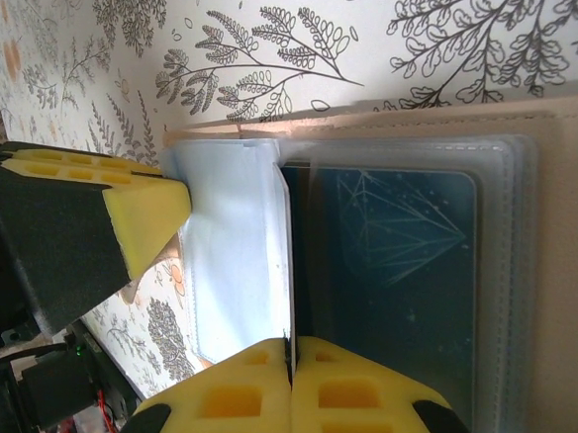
1. What's the range from the camera to the spot at (428, 341) (cm)? Round it.
About 9 cm
2. Which lies at a shorter distance from the camera: the blue card at (392, 260) or the spot at (136, 298)?
The blue card at (392, 260)
3. From this vantage point, how far off is the spot at (300, 389) (cm)? Round it.
About 7 cm
4. What's the straight distance from the blue card at (392, 260) over to the spot at (136, 298) (cm)? Round it.
About 22 cm
5. which is nearer, the spot at (121, 108) or the spot at (422, 378)
The spot at (422, 378)
6. What's the extra depth of the spot at (222, 92) beyond the spot at (542, 418) (cm)? Round it.
About 5 cm
